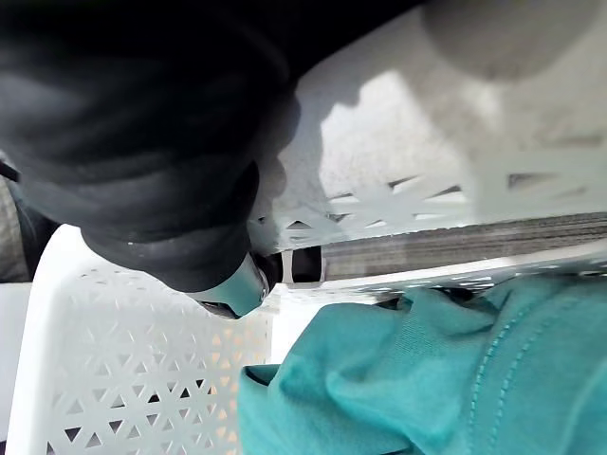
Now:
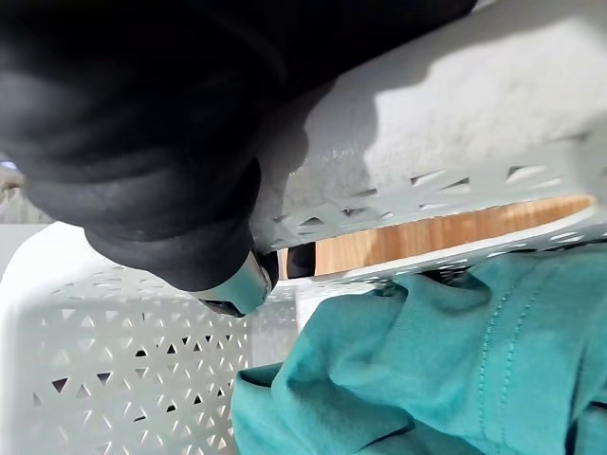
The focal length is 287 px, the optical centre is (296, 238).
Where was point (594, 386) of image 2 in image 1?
moved
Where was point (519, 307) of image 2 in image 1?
moved
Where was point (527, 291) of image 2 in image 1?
moved
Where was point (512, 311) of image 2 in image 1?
moved
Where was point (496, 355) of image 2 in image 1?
moved
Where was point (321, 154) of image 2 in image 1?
moved
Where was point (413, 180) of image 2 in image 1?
moved
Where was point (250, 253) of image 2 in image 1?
on the gripper
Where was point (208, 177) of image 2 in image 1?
on the gripper
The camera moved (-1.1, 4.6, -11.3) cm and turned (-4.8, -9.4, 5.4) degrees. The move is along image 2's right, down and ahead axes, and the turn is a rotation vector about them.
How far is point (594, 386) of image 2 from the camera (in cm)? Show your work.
In image 1: it moved, so can't triangulate
Depth ≈ 8.2 cm
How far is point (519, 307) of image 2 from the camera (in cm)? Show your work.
In image 1: it moved, so can't triangulate
Depth ≈ 9.8 cm
